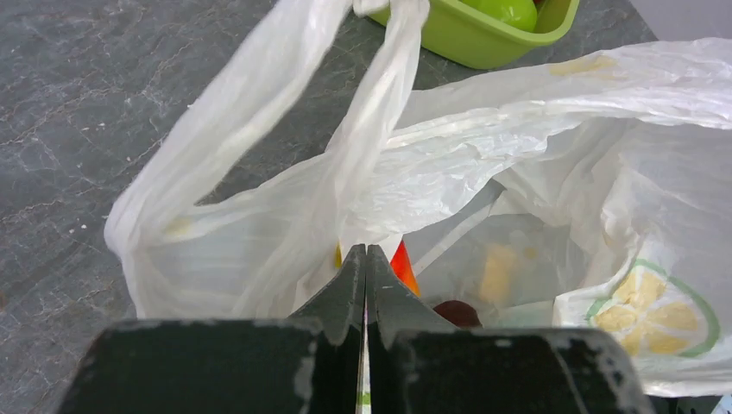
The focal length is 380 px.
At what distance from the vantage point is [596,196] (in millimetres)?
236

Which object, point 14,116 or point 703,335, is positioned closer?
point 703,335

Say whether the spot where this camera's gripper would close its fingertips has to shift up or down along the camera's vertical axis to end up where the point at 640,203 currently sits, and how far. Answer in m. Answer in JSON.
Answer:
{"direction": "up", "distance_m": 0.021}

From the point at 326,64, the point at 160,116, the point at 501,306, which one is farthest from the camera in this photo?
the point at 326,64

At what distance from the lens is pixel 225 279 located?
159 mm

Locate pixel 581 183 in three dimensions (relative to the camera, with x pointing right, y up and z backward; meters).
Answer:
(0.142, 0.017, -0.252)

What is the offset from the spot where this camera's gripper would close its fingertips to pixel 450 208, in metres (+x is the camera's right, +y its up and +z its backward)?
(0.043, 0.018, -0.049)

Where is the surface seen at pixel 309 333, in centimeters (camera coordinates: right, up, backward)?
(-0.6, -1.2, -3.5)

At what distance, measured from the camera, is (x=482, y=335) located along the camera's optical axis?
3.3cm

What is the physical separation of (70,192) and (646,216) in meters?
0.365

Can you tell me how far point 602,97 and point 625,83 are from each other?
0.017 metres

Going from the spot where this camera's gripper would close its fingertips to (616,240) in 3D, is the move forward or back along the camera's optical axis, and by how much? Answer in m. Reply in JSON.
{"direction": "forward", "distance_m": 0.063}

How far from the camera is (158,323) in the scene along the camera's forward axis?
3.3 centimetres

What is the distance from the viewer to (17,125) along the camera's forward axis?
10.08 inches

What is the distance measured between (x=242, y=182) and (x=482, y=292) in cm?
21.6

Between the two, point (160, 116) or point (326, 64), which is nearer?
point (160, 116)

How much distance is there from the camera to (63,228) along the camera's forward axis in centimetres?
24.6

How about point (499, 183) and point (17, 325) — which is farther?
point (499, 183)

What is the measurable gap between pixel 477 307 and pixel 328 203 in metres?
0.209

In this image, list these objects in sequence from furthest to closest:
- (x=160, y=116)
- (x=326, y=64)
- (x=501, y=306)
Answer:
(x=326, y=64), (x=501, y=306), (x=160, y=116)

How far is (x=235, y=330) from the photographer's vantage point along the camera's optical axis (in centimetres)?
3.2

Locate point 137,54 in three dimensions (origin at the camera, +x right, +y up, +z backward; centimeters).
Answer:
(-18.7, 12.3, -29.5)

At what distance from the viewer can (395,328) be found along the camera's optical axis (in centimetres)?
7.2

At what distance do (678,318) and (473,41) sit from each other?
0.879ft

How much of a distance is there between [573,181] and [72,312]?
0.342 metres

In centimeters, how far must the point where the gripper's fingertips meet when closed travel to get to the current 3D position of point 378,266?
3.1

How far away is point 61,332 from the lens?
0.230 m
